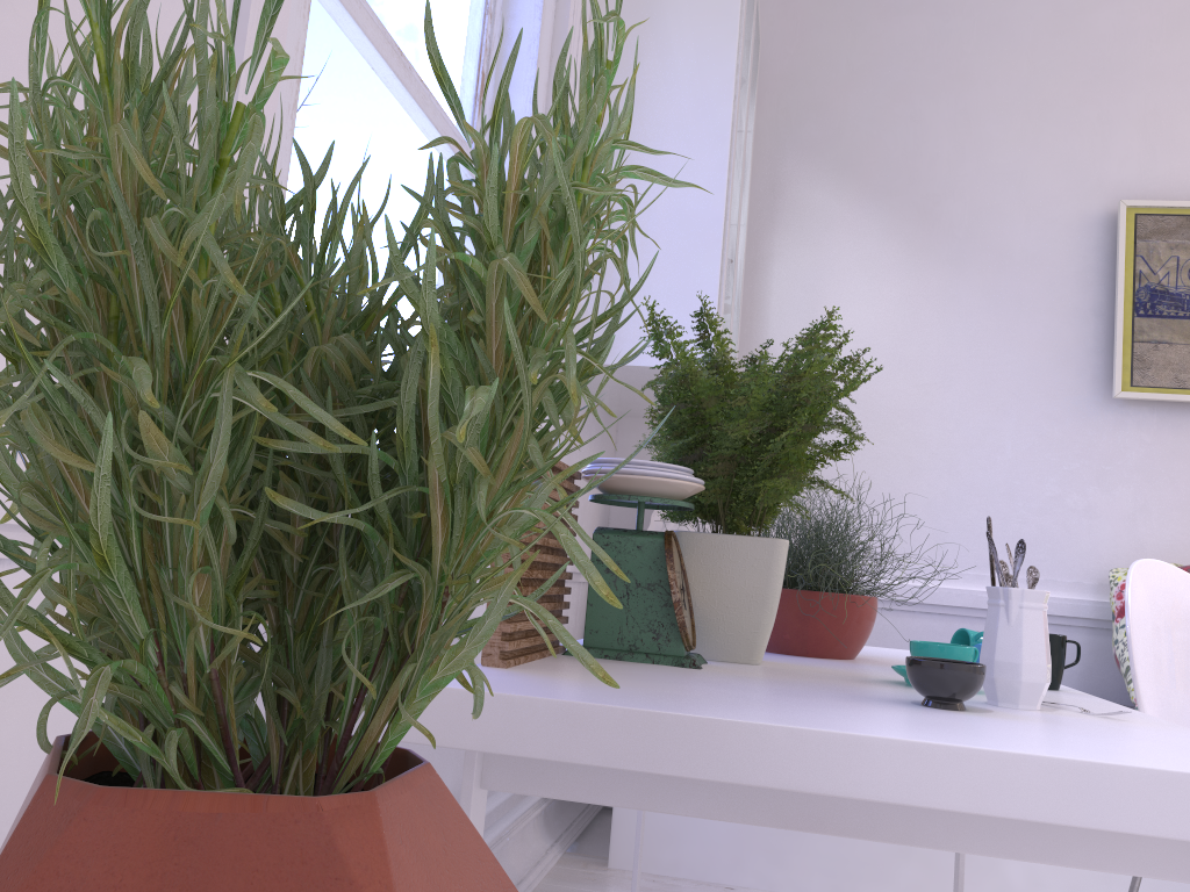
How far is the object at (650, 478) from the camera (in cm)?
136.3
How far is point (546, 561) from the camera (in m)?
1.206
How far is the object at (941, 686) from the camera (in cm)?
106.6
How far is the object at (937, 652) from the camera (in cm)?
131.2
